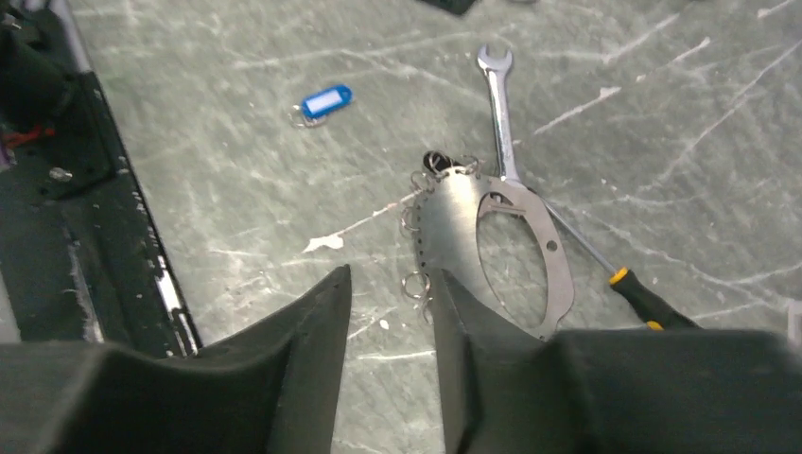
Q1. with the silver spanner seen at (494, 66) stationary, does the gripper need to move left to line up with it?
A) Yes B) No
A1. B

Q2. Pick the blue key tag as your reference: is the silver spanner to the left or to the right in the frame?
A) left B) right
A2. B

